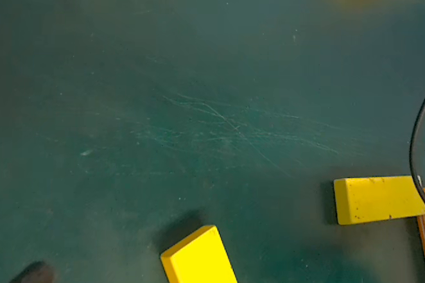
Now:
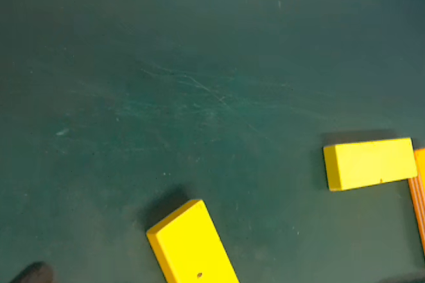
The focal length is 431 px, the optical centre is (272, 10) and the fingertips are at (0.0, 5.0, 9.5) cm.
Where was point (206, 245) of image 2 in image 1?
[217, 271]
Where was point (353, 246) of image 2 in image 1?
[360, 282]
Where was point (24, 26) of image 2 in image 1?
[56, 50]
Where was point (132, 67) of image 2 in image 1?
[154, 93]
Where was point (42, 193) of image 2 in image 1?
[64, 211]
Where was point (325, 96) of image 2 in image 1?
[336, 130]
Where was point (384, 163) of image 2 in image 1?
[393, 199]
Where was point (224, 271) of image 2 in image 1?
out of view
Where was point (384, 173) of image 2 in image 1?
[393, 209]
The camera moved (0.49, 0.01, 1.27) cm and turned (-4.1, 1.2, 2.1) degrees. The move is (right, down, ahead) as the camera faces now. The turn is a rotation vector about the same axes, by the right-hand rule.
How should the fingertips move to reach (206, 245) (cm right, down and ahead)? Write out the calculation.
In image 1: (217, 271)
Lens distortion: small
Without the rotation = (217, 271) rotated by (4.1, -1.2, -2.1) degrees = (219, 233)
Disparity in x = 219 - 206 = 13 px
Pixels from centre = 219 - 272 = -53 px
Depth = (focal length · move right - pixels from centre · move ahead) / disparity = (431 · 0.49 - (-53) · 1.27) / 13 = (211.19 - (-67.31)) / 13 = 278.5 / 13 = 21.4 cm
Right of the camera ≈ -3.3 cm
Down from the camera ≈ 10.9 cm
From the fingertips = (right, down, depth) - fingertips = (-3.3, 10.9, 21.4) - (0.0, 5.0, 9.5) = (-3.3, 5.9, 11.9) cm
Is that point where the fingertips would close? no
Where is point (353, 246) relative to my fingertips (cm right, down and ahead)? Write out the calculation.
In image 1: (360, 282)
Lens distortion: small
Without the rotation = (360, 282) rotated by (4.1, -1.2, -2.1) degrees = (356, 237)
Disparity in y = 237 - 246 = -9 px, too small to triangulate
Depth ≈ 29.5 cm
Right of the camera ≈ 5.5 cm
Down from the camera ≈ 15.0 cm
From the fingertips = (right, down, depth) - fingertips = (5.5, 15.0, 29.5) - (0.0, 5.0, 9.5) = (5.5, 10.0, 20.0) cm
Is that point where the fingertips would close? no
